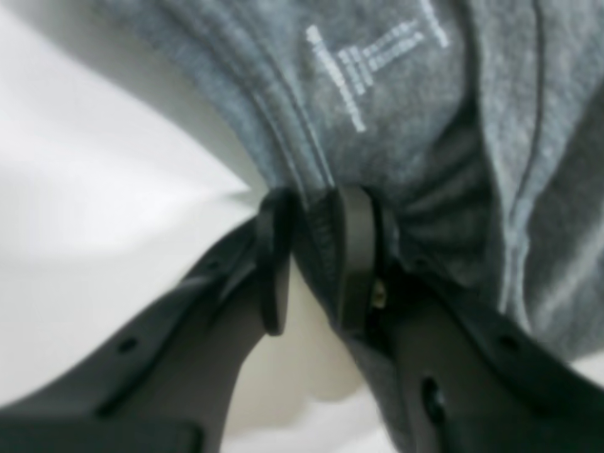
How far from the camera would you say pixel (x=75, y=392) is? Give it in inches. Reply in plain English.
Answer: The camera is 2.0in from pixel (x=75, y=392).
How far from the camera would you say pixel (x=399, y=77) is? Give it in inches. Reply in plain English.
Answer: The camera is 4.5in from pixel (x=399, y=77).
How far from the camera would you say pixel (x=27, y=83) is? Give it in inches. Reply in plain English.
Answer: The camera is 4.6in from pixel (x=27, y=83).
